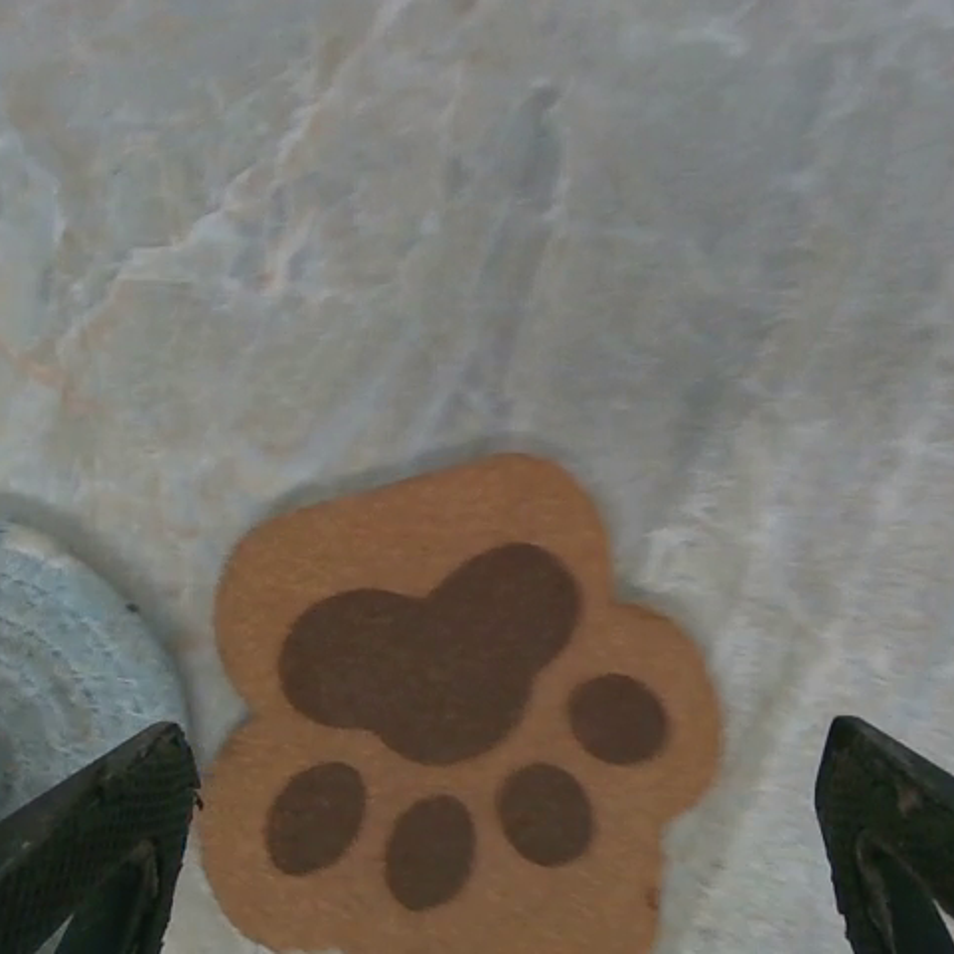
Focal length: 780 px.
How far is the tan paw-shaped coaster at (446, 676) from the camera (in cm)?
17.7
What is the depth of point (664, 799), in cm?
17.7
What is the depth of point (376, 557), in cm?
17.4
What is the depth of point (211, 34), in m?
0.19
